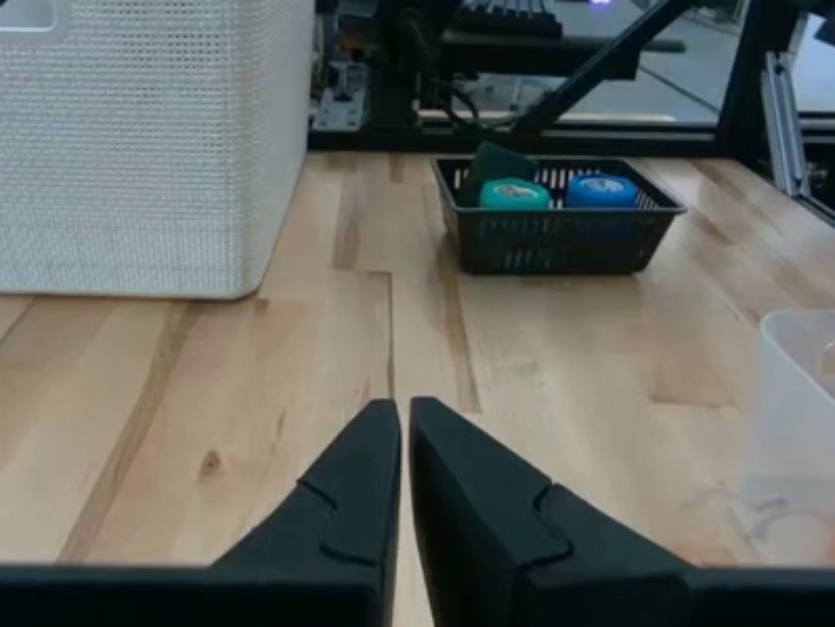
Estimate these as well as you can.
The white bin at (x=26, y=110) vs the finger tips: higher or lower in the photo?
higher

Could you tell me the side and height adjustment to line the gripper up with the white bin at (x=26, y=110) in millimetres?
left 183, up 30

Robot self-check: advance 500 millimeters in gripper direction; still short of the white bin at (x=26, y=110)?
no

